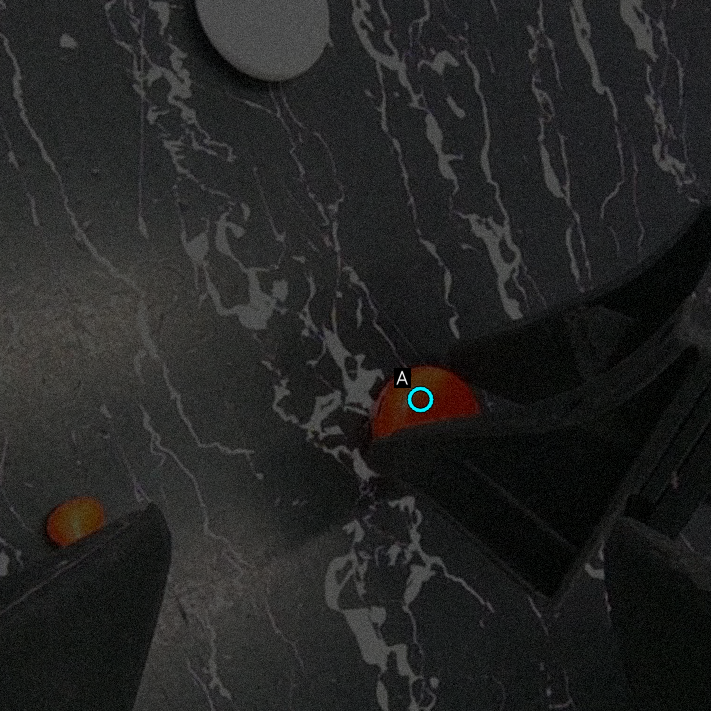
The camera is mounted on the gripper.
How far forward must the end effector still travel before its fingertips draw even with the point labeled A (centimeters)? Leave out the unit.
11.6
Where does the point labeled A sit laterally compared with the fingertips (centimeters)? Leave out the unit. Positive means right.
+1.2
